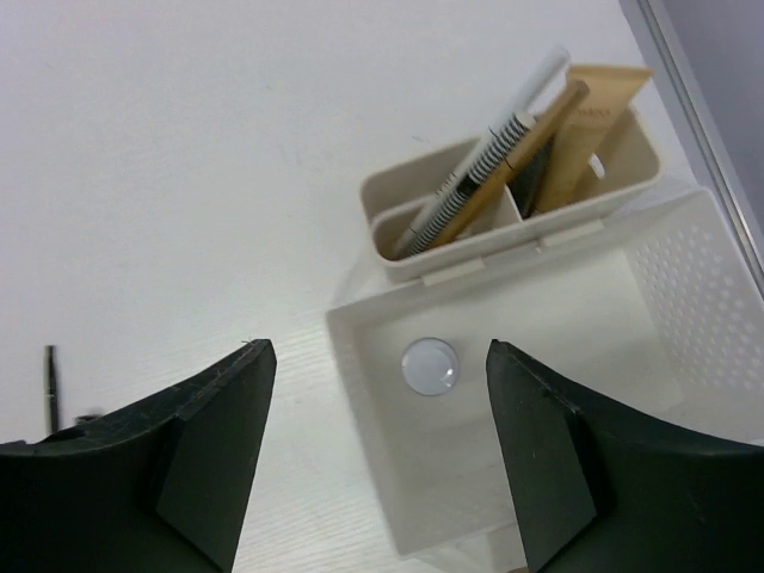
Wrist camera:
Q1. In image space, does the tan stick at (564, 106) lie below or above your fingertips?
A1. In the photo, the tan stick at (564, 106) is above the fingertips.

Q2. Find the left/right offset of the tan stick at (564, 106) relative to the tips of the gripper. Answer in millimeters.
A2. From here, 65 mm right.

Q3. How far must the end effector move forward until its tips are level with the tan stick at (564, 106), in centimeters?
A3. It's 7.5 cm.

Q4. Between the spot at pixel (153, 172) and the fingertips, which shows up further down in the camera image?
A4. In the camera image, the fingertips appear further down.

